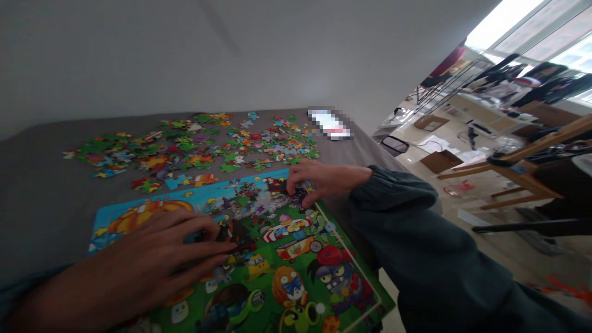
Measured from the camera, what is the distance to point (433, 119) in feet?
7.002

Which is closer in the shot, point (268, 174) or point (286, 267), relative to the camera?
point (286, 267)

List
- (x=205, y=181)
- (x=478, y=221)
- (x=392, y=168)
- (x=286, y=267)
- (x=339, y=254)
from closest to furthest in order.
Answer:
(x=286, y=267) < (x=339, y=254) < (x=205, y=181) < (x=392, y=168) < (x=478, y=221)

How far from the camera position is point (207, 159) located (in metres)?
0.283

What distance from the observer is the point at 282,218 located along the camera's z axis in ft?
0.785

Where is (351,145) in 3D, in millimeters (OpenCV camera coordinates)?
(142, -80, 410)

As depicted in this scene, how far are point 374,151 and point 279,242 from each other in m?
0.366

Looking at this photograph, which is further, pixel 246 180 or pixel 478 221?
pixel 478 221

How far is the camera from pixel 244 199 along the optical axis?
0.248 m

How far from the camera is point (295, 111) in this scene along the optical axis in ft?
1.511

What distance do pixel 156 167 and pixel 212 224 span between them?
0.184 m

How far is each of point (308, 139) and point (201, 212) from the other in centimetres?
30.2

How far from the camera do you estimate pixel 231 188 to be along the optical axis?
0.256m

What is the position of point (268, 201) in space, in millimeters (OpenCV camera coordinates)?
(-55, 78, 253)

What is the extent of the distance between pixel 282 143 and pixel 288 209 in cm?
20.3

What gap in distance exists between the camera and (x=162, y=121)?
0.317 meters

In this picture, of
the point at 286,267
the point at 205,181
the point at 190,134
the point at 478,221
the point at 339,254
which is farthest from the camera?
the point at 478,221

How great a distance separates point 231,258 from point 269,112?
0.434m

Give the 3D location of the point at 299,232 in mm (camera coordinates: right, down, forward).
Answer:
(-2, 135, 230)

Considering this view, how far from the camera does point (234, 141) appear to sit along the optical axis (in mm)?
328

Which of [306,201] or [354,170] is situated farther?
[306,201]

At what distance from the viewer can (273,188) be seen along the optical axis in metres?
0.275

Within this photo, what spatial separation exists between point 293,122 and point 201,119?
0.734ft
